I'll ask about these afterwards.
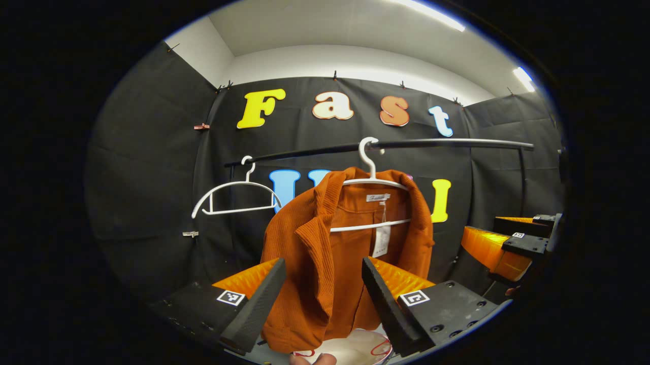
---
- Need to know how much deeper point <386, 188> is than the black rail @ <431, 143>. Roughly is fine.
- 0.09m
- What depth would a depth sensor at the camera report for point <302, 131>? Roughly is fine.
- 0.89m
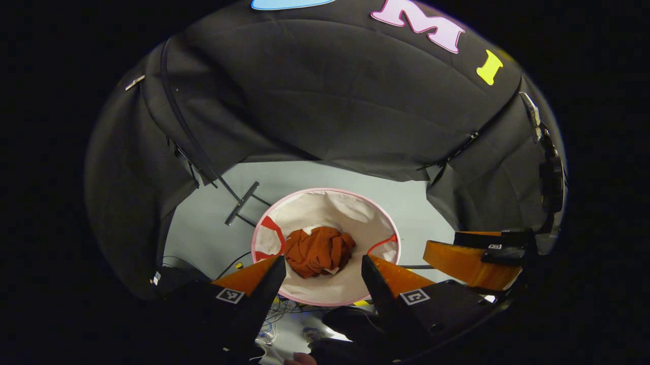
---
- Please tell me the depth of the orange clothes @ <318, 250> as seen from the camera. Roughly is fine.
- 0.51m
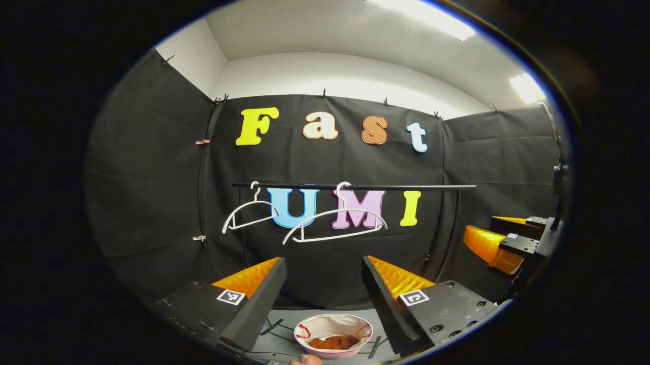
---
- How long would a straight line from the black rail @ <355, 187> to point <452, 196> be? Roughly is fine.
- 1.11m
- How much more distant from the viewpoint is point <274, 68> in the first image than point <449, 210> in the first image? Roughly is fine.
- 0.24m
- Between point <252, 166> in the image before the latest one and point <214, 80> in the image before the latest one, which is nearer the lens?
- Point <214, 80> in the image before the latest one
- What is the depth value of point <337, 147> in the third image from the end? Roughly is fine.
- 0.36m
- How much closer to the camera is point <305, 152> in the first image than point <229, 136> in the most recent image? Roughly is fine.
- 0.61m
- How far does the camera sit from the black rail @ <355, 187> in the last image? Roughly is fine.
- 0.49m
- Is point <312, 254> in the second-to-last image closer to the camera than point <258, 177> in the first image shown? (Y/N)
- Y
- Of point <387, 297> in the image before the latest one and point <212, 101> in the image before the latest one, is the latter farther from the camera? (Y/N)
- Y
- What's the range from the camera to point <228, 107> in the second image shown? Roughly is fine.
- 0.53m
